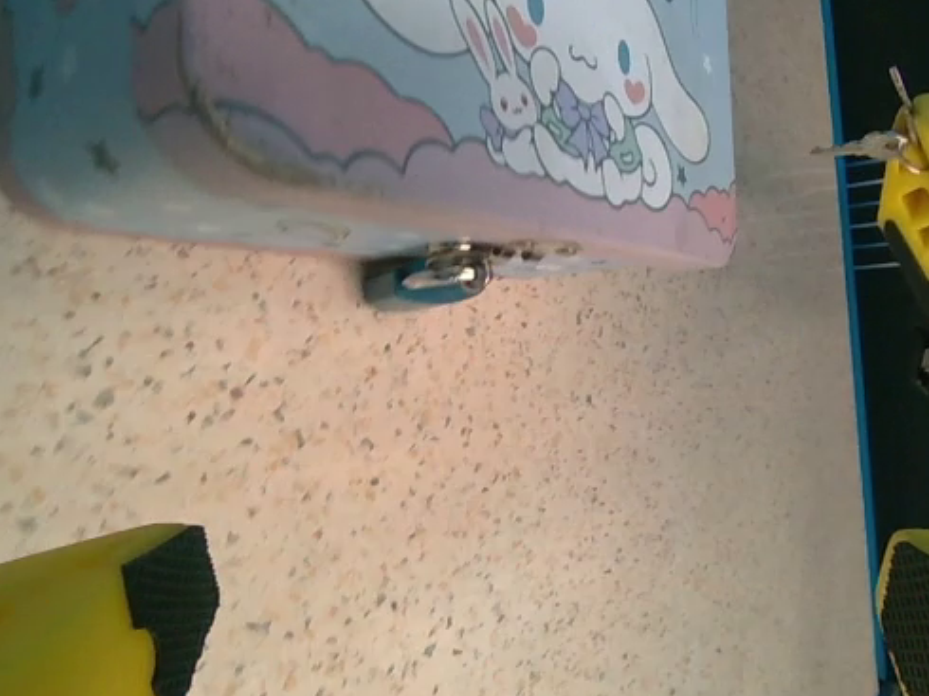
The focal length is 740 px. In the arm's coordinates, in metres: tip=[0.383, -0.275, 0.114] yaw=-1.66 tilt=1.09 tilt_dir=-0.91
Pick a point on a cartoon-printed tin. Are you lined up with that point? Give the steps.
Cartoon-printed tin: pixel (372, 50)
Going straight down, the gripper lands at: (144, 508)
Gap right in the picture ≈ -0.011 m (measured parallel to the ground, though from here the point appears right of the landing spot)
Gap up in the picture ≈ 0.073 m
Picture right, in the arm's axes = (cos(yaw), sin(yaw)) = (cos(-1.66), sin(-1.66)) = (-0.089, -0.996)
Picture up, in the arm's axes = (-sin(yaw), cos(yaw)) = (0.996, -0.089)
Move = gap right × picture right + gap up × picture up = -0.011 × (-0.089, -0.996) + 0.073 × (0.996, -0.089) = (0.074, 0.004) m
Goal = tip + move = (0.383, -0.275) + (0.074, 0.004) = (0.457, -0.271) m
Distance to move = √(0.074² + 0.004²) = 0.074 m
Lined up (within 0.02 m)? 0.074 ≥ 0.02, so no
